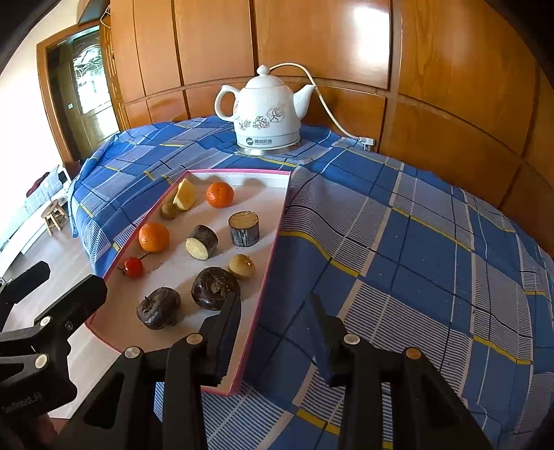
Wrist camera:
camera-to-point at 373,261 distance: 23 centimeters
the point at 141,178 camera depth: 39 centimeters
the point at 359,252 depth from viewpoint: 24 centimeters
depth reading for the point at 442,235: 26 centimeters
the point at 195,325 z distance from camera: 18 centimeters
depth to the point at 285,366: 15 centimeters
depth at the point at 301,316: 18 centimeters
